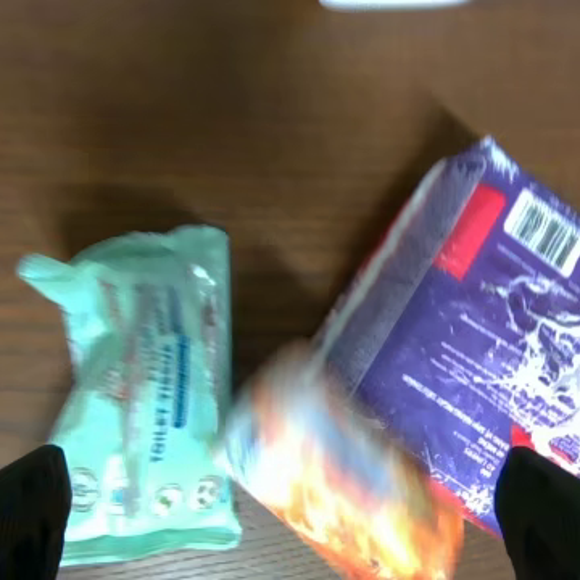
Q1. Which image half, right or left, should the arm drop a lid in so it shares a side with the green packet near (139, 292)?
A1. Left.

Q2. If this photo were flipped left to right, which half would the purple packet near (508, 339) appear in, right or left?
A2. Left.

Q3. If some code reports x(the purple packet near (508, 339)) > x(the green packet near (139, 292)) for this photo, which way across the image, left or right, does its x-axis run?
A3. Right.

